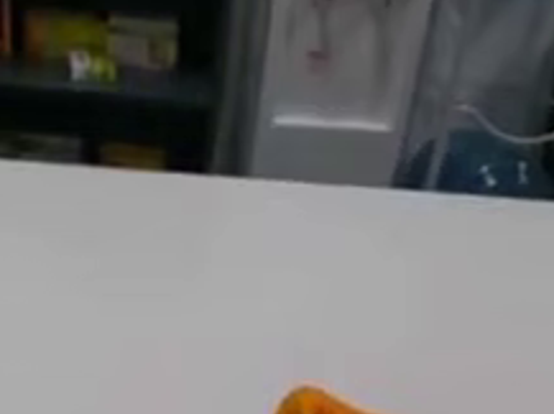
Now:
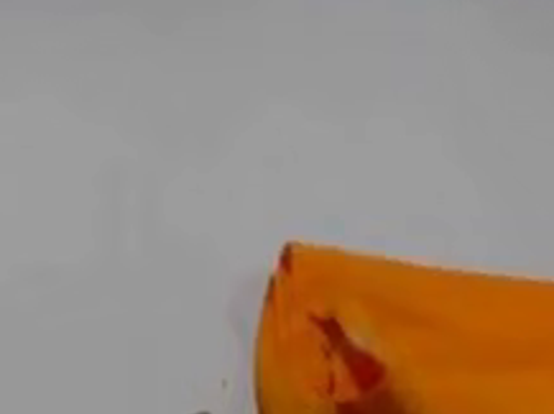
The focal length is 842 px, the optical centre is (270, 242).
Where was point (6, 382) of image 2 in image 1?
out of view
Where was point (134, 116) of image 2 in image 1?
out of view
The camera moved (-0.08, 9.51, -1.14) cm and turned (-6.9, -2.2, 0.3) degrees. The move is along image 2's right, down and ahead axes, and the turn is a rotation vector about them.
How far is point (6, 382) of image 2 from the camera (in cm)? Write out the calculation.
In image 1: out of view, so can't triangulate
Depth ≈ 23.2 cm
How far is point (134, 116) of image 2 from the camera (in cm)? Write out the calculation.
In image 1: out of view, so can't triangulate
Depth ≈ 35.2 cm
